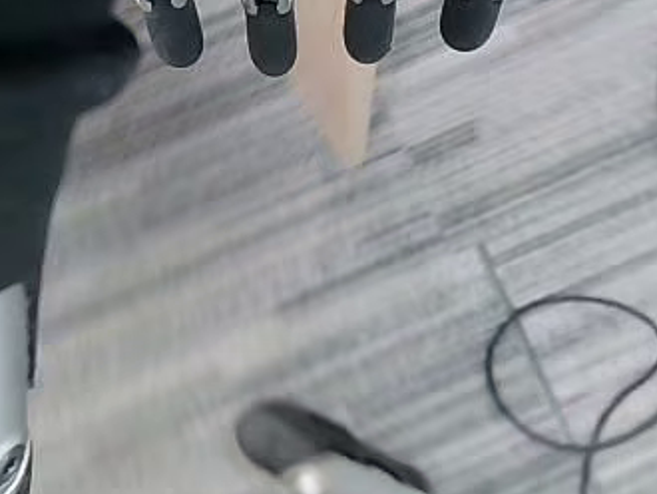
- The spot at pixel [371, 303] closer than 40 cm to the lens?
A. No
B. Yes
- A
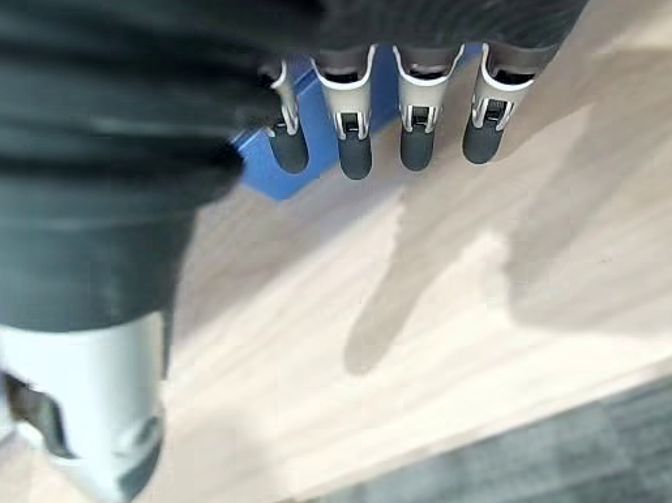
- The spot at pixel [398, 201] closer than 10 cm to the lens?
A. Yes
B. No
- B
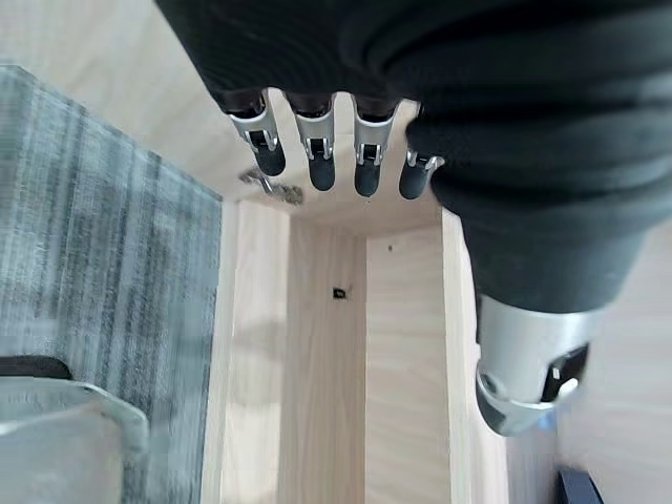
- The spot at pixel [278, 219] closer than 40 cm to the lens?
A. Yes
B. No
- B
